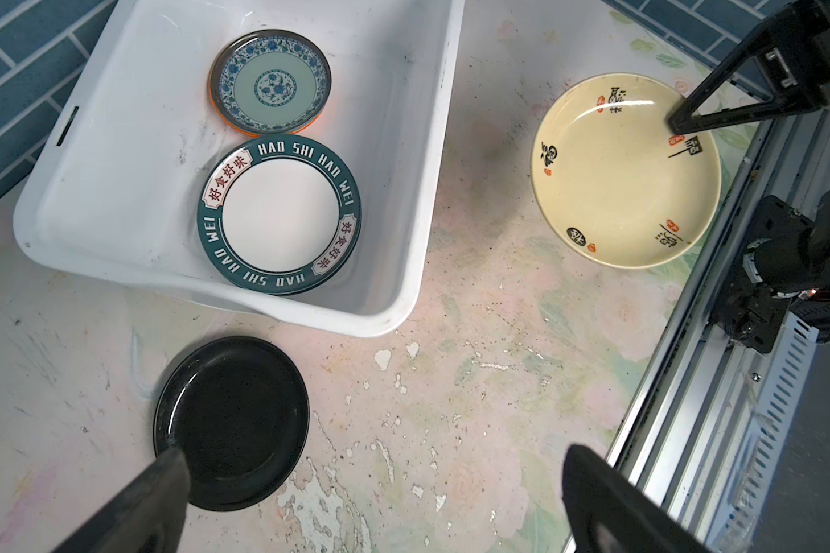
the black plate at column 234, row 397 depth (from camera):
39.2 centimeters
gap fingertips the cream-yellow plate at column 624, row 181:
32.7 centimeters
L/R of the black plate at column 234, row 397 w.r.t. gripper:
left
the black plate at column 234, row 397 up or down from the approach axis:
down
